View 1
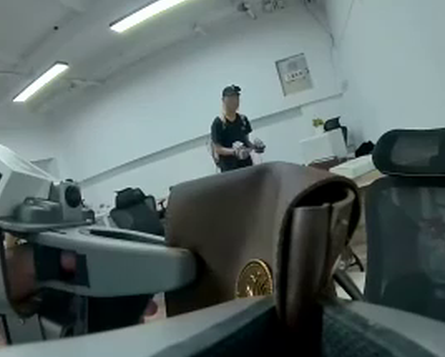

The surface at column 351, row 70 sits 98.0 in from the camera.
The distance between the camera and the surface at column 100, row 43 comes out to 144.5 in.
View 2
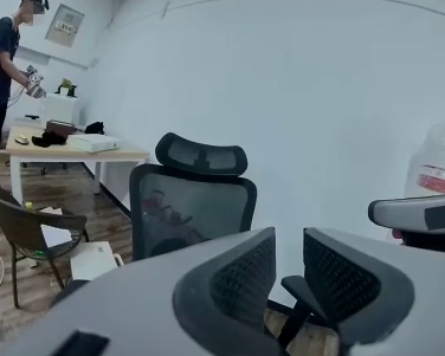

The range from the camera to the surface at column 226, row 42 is 42.6 in.
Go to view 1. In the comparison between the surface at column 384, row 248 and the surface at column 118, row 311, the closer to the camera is the surface at column 118, row 311.
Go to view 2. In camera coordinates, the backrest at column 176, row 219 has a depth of 28.1 in.
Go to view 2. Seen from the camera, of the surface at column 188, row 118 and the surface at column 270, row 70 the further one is the surface at column 188, row 118.
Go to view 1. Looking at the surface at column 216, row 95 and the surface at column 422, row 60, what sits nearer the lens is the surface at column 422, row 60.
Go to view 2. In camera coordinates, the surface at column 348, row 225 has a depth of 30.3 in.
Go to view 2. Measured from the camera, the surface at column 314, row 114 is 31.7 in away.
